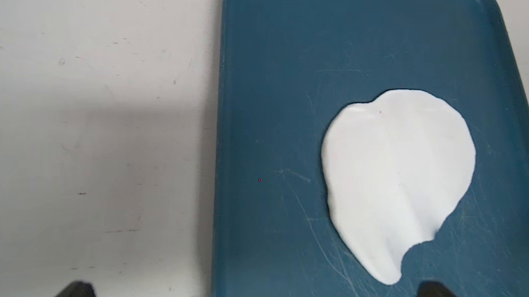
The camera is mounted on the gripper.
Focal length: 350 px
What's the distance from the claw tips to the board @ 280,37?
1: 281 mm
2: 117 mm
3: 181 mm
3

How far would the fingers have to move in a straight line to touch the dough?
1: 101 mm
2: 171 mm
2

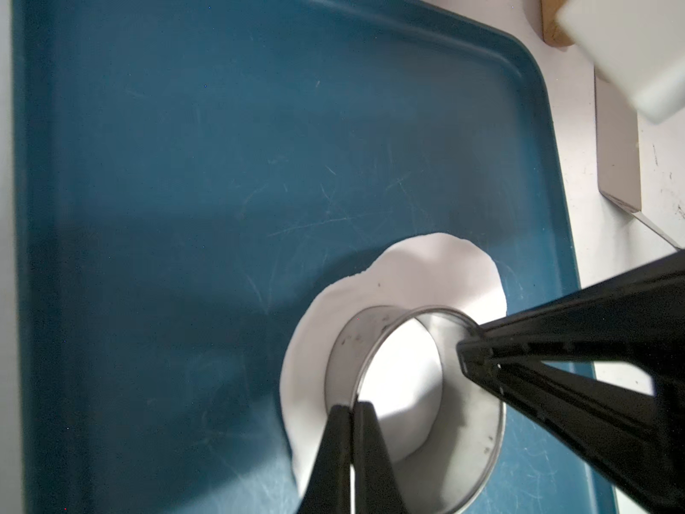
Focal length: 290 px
What's the distance from the claw tips to the blue rectangular board @ 218,178?
1: 173 mm
2: 94 mm
2

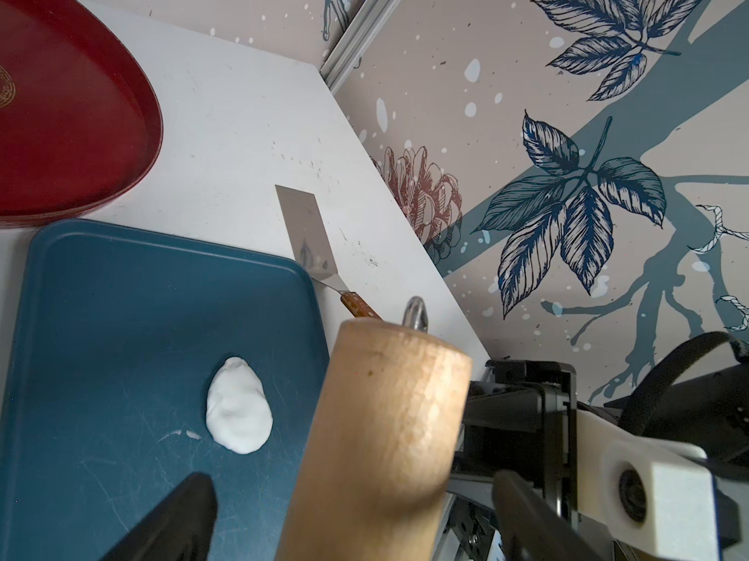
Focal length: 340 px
What's the distance from the claw tips to the blue board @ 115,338?
1: 271 mm
2: 411 mm
1

